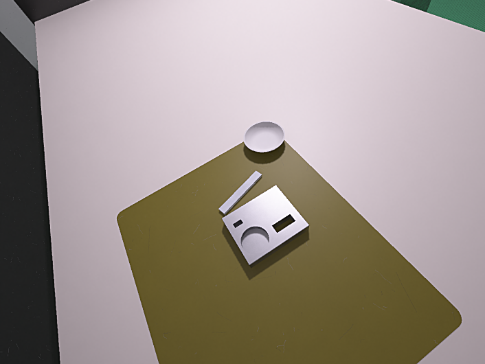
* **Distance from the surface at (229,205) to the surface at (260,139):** 165 millimetres
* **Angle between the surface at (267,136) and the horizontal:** 1 deg
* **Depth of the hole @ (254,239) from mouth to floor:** 9 millimetres
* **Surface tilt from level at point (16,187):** 90 deg
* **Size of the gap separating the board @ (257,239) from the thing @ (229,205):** 13 millimetres
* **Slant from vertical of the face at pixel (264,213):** 90 deg
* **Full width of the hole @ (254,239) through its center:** 46 millimetres
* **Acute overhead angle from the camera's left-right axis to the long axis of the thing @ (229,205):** 47 deg
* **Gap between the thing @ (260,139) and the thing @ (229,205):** 39 millimetres
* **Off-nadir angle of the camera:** 34 deg
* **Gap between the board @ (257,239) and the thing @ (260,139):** 80 millimetres
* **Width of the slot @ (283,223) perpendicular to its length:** 15 millimetres
